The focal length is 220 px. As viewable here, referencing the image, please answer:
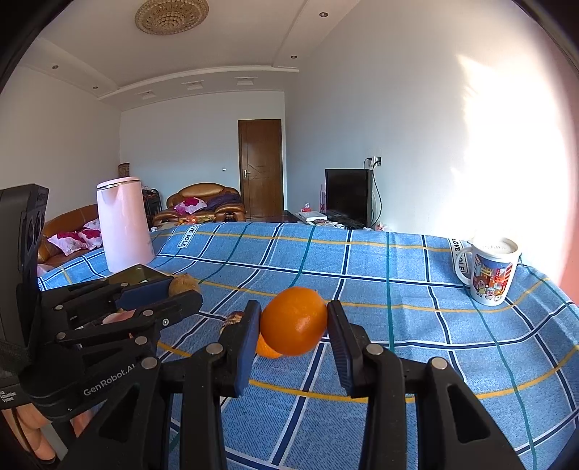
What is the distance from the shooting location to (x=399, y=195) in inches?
55.41

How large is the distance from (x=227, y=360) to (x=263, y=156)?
15.002 ft

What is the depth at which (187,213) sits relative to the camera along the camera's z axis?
317.6 centimetres

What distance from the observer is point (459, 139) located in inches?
31.83

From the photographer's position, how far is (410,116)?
1.112 metres

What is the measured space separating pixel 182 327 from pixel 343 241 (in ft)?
1.055

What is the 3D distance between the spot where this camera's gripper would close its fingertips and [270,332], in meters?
0.026

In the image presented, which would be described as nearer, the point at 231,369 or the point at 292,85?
the point at 231,369

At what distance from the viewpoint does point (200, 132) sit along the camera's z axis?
11.906ft

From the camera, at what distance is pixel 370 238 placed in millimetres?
416

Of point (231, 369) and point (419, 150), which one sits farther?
point (419, 150)

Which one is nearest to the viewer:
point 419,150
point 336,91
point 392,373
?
point 392,373

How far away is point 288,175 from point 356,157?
2598 mm

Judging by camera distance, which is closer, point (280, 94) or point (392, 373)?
point (392, 373)

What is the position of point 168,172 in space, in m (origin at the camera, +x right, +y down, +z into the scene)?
(-2.408, -1.486, 3.676)

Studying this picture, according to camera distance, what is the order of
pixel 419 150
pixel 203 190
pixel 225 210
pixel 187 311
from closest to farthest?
pixel 187 311
pixel 419 150
pixel 225 210
pixel 203 190

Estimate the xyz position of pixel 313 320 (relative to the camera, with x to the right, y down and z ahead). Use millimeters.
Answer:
(10, 36, 107)

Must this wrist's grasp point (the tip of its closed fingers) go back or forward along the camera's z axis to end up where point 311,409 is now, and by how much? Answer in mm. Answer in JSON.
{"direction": "forward", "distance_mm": 21}

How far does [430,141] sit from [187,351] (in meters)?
1.443

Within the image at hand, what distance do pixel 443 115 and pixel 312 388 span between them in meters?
1.378

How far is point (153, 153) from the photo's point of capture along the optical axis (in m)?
3.465

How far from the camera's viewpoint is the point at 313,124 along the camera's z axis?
106.43 inches

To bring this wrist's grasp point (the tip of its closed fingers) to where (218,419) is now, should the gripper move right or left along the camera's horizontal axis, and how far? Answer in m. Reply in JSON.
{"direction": "left", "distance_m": 0.022}

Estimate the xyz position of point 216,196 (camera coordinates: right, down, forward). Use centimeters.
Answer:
(-131.2, -92.3, 364.5)

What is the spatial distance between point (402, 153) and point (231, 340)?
1585 mm

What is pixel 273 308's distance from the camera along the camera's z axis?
11.2 cm

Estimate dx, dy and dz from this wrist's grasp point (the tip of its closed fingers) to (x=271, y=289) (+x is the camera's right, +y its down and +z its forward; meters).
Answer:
(-0.033, 0.027, 0.219)
